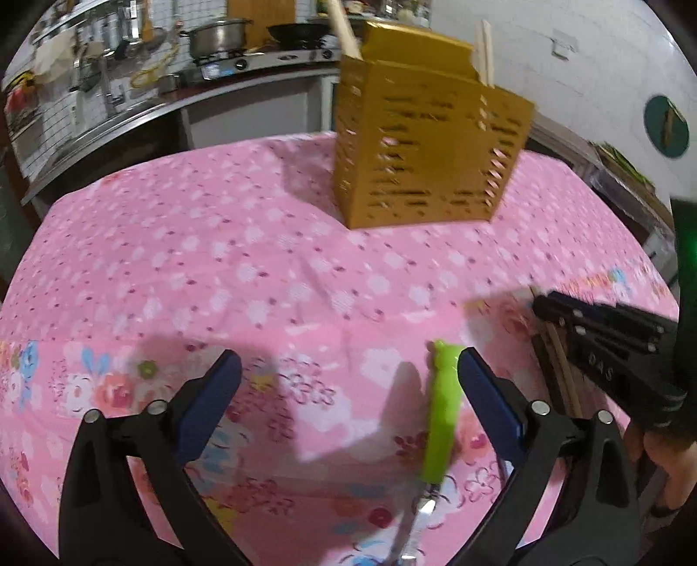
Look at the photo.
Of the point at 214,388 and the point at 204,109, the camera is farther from the point at 204,109.
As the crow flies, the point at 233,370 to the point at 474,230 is 22 cm.
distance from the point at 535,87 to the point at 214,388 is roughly 175 cm
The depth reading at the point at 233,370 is 10 cm.
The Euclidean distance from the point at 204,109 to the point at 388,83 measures 90 cm.
